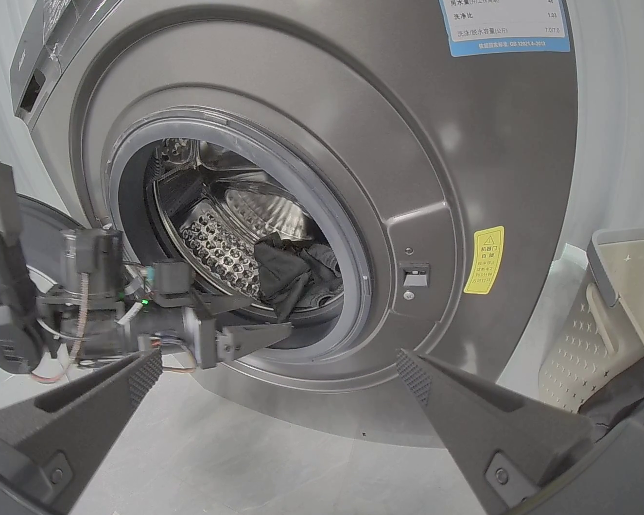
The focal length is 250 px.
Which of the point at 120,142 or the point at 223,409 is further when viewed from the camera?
the point at 223,409

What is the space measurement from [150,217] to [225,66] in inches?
10.82

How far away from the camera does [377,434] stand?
0.43 metres

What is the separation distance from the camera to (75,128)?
0.17m

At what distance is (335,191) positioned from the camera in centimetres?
16.5

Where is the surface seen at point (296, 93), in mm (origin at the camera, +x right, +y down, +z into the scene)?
(-12, -95, 127)

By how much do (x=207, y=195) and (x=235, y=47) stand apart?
508 millimetres

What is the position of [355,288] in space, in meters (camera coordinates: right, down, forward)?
(0.027, 0.025, 0.208)

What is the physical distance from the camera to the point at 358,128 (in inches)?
5.23

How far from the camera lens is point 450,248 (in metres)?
0.16

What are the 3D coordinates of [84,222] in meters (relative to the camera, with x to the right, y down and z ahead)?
(-0.363, -0.044, 0.279)

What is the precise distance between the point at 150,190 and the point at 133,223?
54 millimetres

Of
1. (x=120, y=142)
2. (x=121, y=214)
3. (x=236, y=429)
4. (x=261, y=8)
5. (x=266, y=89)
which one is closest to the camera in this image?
(x=261, y=8)

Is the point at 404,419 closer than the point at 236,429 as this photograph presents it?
Yes

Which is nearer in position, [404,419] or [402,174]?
[402,174]

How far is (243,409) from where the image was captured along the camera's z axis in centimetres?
57.3

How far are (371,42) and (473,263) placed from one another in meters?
0.15

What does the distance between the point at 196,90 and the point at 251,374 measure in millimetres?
407

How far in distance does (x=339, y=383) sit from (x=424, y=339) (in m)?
0.15

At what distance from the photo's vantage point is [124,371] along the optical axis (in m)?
0.06

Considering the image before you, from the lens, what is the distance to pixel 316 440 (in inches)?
19.50

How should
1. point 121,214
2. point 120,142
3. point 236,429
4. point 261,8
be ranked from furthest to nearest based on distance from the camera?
point 236,429, point 121,214, point 120,142, point 261,8

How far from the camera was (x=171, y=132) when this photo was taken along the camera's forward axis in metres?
0.16
